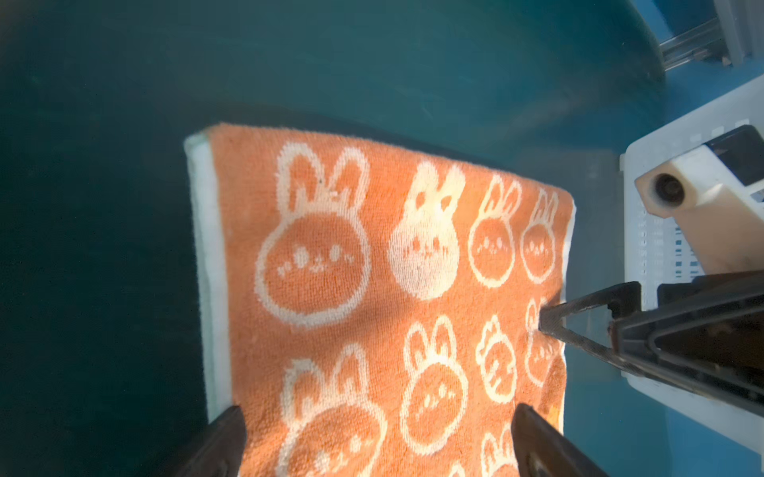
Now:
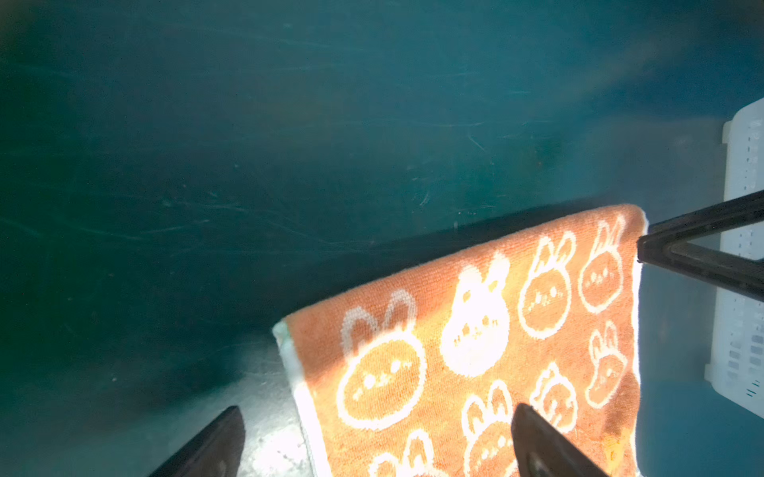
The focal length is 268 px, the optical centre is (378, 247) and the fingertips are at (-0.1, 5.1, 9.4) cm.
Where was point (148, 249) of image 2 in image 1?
out of view
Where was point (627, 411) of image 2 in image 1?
[556, 390]
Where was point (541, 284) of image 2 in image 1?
[489, 230]
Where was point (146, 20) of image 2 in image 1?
out of view
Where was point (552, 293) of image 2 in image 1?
[498, 244]
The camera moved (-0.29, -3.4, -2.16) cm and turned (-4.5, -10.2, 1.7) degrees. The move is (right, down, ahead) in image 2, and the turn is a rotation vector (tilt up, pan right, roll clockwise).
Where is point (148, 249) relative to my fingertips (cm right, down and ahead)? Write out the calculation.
In image 1: out of view, so can't triangulate
Depth ~ 9.7 cm
Right of the camera = (x - centre x) * depth / focal length = (148 - 378) * 9.7 / 268 = -8.3 cm
Down from the camera = (y - centre y) * depth / focal length = (249 - 247) * 9.7 / 268 = 0.1 cm
From the fingertips = (right, down, depth) - fingertips = (-8.3, 0.1, 9.7) - (-0.1, 5.1, 9.4) = (-8.2, -5.0, 0.3) cm
Would closing now pinch that exact spot? no
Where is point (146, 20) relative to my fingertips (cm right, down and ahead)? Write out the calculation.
In image 1: out of view, so can't triangulate
Depth ~ 9.2 cm
Right of the camera ~ -8.0 cm
Down from the camera ~ -7.4 cm
From the fingertips = (right, down, depth) - fingertips = (-8.0, -7.4, 9.2) - (-0.1, 5.1, 9.4) = (-7.9, -12.5, -0.2) cm
Would closing now pinch that exact spot? no
